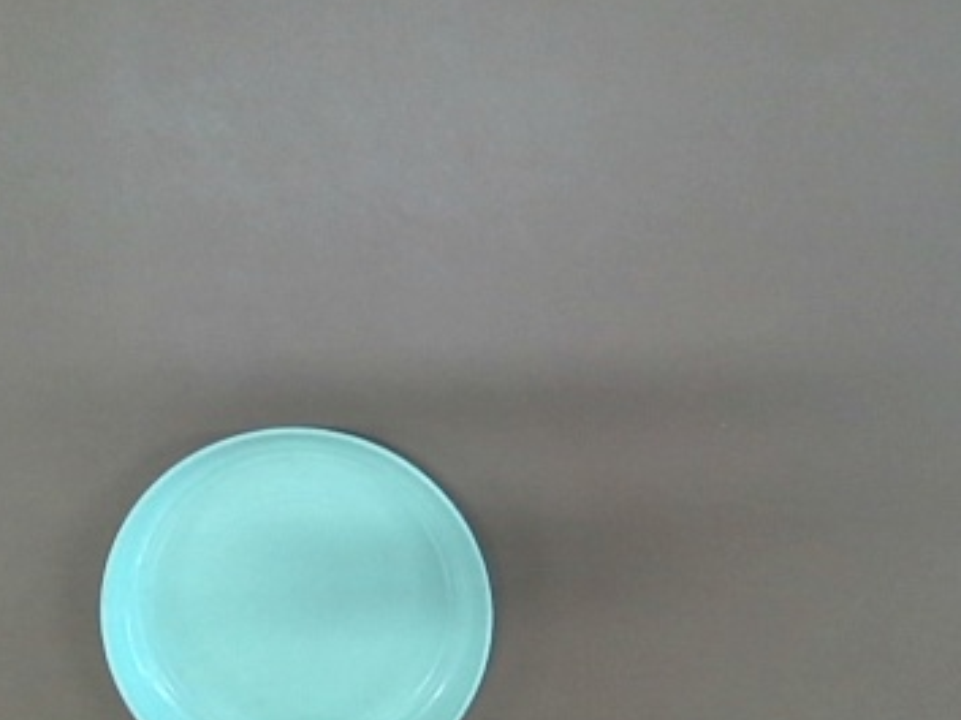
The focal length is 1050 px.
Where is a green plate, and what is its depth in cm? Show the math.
Pixel: (297, 615)
Endpoints: (101, 615), (495, 615)
Size in pixels = 495 − 101 = 394 px
True size ≈ 19.9 cm
Depth = focal length × true size ÷ size in pixels = 1050 × 19.9 ÷ 394 = 53.0 cm
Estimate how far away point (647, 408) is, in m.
0.54
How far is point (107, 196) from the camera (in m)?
0.52
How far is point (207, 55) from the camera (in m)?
0.51
